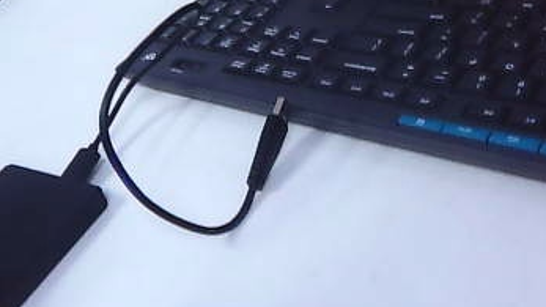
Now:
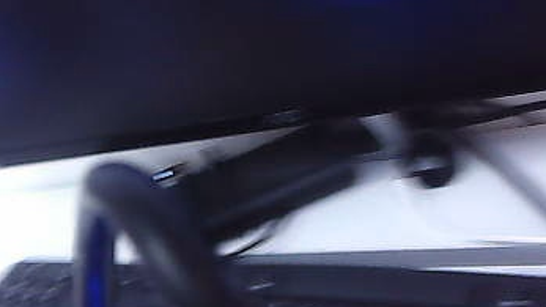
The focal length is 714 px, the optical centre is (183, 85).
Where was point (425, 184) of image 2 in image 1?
out of view
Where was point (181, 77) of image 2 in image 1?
out of view
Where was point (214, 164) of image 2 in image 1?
out of view
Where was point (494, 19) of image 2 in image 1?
out of view
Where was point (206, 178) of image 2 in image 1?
out of view
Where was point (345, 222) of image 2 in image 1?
out of view
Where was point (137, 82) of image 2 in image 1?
out of view
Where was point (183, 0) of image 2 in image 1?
out of view
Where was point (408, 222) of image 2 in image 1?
out of view
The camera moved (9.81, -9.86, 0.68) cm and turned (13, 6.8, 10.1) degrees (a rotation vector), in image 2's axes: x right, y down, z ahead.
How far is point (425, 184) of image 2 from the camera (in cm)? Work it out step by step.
Match in image 1: out of view, so can't triangulate
Depth ~ 48.5 cm
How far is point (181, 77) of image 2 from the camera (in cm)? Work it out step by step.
Match in image 1: out of view, so can't triangulate
Depth ~ 47.4 cm
